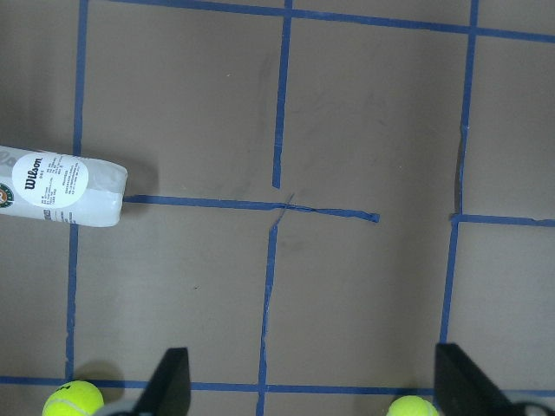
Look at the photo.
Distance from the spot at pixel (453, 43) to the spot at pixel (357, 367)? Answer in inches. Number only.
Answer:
17.1
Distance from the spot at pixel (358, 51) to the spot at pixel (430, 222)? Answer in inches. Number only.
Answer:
9.3
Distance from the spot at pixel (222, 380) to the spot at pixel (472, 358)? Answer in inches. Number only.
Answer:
13.2
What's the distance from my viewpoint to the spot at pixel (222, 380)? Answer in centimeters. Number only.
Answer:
51.7
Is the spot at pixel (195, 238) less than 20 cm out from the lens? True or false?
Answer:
false
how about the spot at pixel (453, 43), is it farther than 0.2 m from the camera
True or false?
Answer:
true
